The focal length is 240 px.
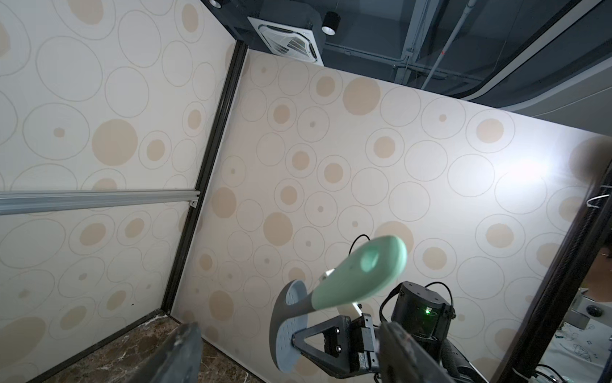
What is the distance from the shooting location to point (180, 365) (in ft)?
0.24

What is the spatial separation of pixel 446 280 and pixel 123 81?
3.036 ft

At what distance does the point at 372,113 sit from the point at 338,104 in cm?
10.4

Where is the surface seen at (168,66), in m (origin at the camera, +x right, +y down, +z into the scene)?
(-0.358, -0.304, 0.609)

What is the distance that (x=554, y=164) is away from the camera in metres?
0.62

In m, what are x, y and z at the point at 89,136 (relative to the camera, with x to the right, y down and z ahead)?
(-0.464, -0.111, 0.489)

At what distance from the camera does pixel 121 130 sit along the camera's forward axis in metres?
0.55

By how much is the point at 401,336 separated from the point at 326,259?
0.70m

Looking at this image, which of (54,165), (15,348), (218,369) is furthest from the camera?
(218,369)

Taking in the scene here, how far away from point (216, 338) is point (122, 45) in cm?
88.5

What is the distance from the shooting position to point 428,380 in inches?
2.60

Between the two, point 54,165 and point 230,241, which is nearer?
point 54,165

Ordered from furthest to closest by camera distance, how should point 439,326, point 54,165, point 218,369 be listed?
1. point 218,369
2. point 54,165
3. point 439,326

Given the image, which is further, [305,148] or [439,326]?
[305,148]

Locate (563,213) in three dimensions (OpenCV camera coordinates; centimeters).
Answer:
(60.6, 5.0, 62.1)

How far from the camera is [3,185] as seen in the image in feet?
1.27

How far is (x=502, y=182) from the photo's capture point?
65.0 centimetres

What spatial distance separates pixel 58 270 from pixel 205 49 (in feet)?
2.14

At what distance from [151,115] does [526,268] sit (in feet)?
3.33

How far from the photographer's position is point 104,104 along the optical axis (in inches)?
19.55

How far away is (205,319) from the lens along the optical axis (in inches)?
34.61

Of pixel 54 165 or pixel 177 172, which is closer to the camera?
pixel 54 165

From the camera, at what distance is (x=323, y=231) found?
0.77 meters
